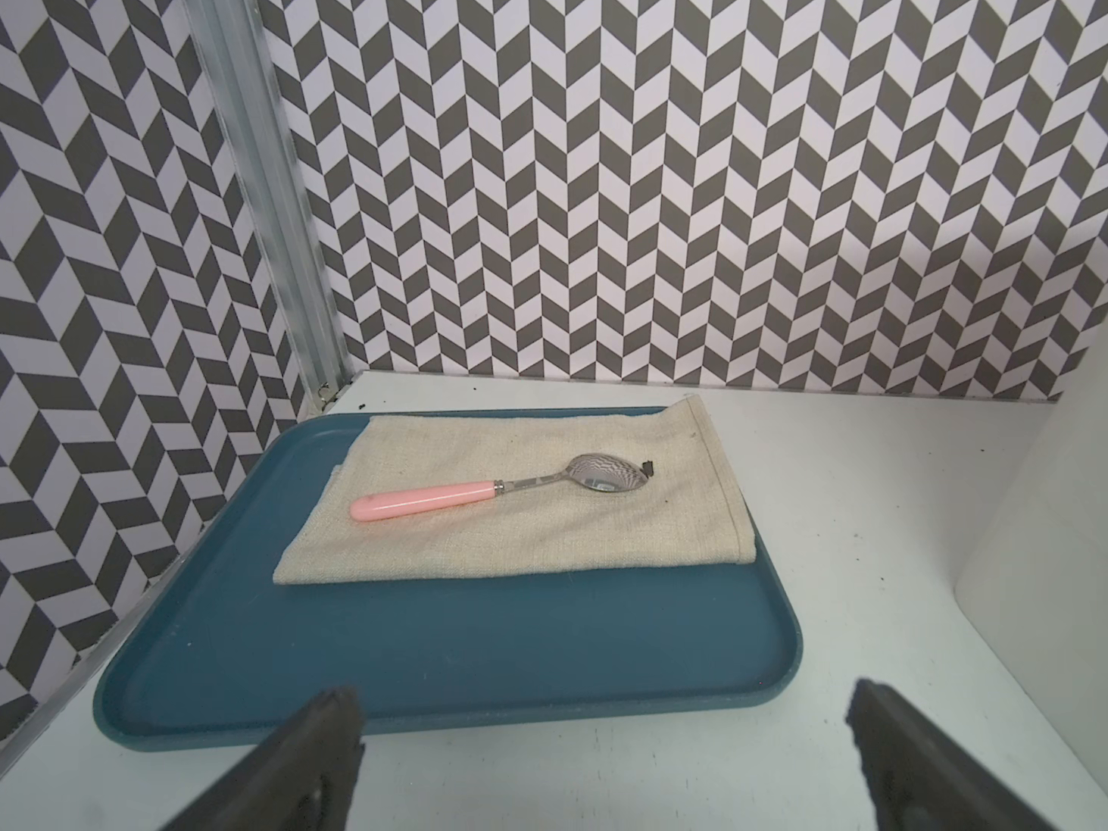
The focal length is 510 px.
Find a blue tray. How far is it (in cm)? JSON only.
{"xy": [602, 643], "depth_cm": 25.0}
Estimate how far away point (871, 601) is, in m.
0.278
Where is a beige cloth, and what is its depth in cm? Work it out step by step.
Pixel: (678, 523)
Opposite edges: (320, 501), (734, 478)
Span in pixels = sqrt((734 - 320)**2 + (501 - 478)**2) = 415 px
True span ~ 26.3 cm
Depth = focal length * true span / span in pixels = 510 * 26.3 / 415 = 32.3 cm
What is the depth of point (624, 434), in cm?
37.3
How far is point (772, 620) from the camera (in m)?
0.261
